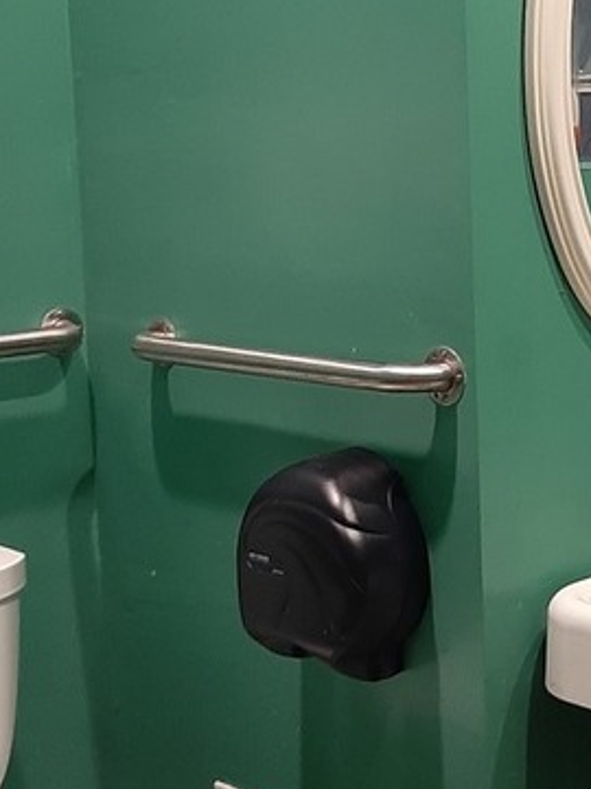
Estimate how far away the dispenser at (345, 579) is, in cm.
236.4
